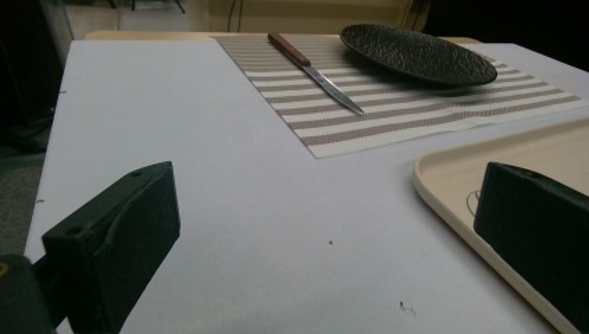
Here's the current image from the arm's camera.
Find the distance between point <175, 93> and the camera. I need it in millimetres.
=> 265 millimetres
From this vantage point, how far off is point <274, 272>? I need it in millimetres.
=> 147 millimetres
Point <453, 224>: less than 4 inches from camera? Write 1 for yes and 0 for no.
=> 0
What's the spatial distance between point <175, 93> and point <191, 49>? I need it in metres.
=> 0.110 metres
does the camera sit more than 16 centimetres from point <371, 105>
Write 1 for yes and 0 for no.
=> 1
